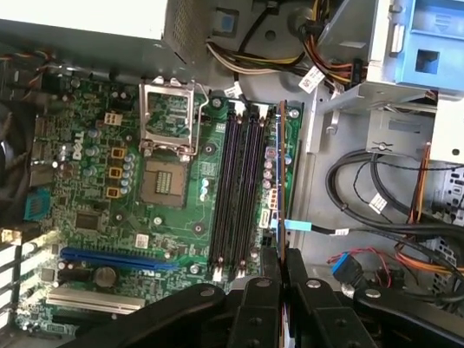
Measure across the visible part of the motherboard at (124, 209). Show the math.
Actual size ≈ 21.5 cm
Edges: (34, 202), (270, 222)
Size in the image = √((270 - 34)² + (222 - 202)²) = 237 px
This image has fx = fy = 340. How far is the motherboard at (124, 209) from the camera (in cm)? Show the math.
Depth = focal length · actual size / size in the image = 340 · 21.5 / 237 = 30.8 cm
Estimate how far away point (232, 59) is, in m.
0.315
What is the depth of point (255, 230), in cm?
32.1
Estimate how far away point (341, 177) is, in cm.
33.4
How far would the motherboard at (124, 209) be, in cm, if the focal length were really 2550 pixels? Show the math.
Depth = focal length · actual size / size in the image = 2550 · 21.5 / 237 = 231.3 cm
